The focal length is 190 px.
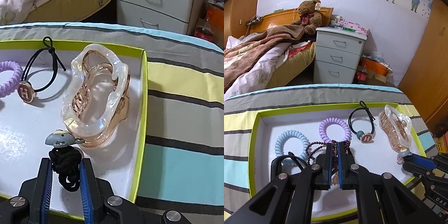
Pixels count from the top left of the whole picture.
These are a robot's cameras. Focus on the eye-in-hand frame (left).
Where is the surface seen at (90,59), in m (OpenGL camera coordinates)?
(-0.016, 0.044, -0.158)

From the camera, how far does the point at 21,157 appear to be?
140mm

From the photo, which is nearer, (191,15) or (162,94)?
(162,94)

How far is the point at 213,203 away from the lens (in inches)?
5.00

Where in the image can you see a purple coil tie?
[3,82]

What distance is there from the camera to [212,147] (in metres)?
0.16

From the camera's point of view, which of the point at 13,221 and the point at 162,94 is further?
the point at 162,94

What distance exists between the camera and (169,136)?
0.530 feet

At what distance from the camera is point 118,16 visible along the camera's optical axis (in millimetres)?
942

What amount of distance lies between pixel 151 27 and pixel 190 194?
89.5 centimetres

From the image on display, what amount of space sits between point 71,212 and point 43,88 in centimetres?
11.6

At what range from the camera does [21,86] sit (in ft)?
0.53

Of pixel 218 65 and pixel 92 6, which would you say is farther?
pixel 92 6

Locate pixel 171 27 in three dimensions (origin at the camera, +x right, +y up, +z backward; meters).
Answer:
(0.294, 0.387, -0.811)

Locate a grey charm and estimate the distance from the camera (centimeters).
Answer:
(60, 139), 12.2 centimeters

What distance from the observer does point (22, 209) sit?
6.6cm

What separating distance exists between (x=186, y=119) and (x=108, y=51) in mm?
94

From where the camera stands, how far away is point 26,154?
142 mm

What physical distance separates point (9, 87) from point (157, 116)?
0.15 metres
